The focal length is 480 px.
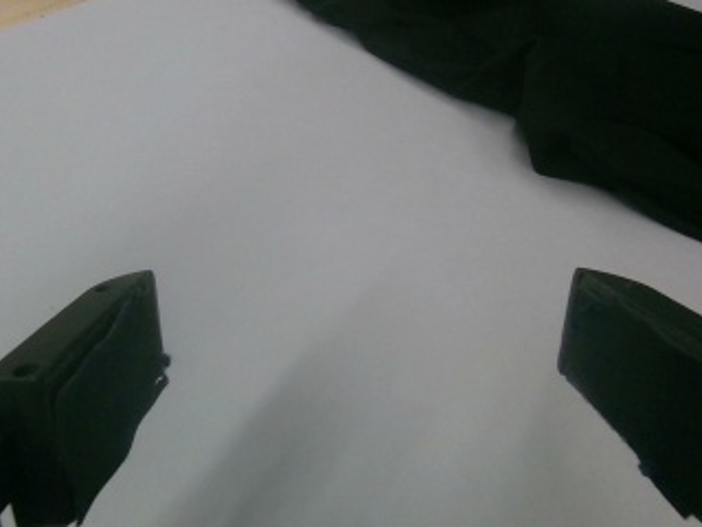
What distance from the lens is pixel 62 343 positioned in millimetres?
64

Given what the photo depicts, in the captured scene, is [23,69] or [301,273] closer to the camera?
[301,273]

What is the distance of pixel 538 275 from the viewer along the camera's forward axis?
19.5 centimetres

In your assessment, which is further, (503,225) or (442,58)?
(442,58)

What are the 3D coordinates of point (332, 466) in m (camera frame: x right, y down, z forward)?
(-0.006, 0.061, 0.142)

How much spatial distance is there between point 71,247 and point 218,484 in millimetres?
107

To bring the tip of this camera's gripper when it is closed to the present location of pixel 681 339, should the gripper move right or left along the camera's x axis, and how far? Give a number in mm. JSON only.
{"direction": "right", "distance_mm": 48}

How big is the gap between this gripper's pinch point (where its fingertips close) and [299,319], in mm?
60

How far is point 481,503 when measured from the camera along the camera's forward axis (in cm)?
14.2

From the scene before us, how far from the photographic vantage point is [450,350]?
17.1cm

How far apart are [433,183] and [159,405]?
0.147m

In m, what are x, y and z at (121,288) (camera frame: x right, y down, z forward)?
(-0.040, 0.004, 0.080)

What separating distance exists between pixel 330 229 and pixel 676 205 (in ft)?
0.512

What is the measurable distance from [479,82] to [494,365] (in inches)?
6.23

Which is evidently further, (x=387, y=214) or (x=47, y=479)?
(x=387, y=214)

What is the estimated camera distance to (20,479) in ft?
0.193

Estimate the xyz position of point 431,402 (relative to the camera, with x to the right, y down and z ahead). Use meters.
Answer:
(0.026, 0.046, 0.158)

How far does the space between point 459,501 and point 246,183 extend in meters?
0.145

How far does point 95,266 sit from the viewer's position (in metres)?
0.172

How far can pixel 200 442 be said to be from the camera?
0.141 metres

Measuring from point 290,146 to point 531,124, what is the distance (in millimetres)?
117

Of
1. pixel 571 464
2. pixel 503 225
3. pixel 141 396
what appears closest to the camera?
pixel 141 396

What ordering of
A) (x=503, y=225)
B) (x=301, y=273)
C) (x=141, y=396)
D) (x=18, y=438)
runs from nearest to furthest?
(x=18, y=438) → (x=141, y=396) → (x=301, y=273) → (x=503, y=225)

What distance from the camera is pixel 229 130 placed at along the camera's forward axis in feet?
0.735

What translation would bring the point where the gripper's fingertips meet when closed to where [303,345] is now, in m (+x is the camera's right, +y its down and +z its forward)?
(-0.017, 0.021, 0.050)

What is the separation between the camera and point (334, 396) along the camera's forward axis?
15.5cm

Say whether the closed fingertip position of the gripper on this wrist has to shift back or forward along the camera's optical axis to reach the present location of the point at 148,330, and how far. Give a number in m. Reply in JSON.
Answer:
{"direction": "back", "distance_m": 0.030}
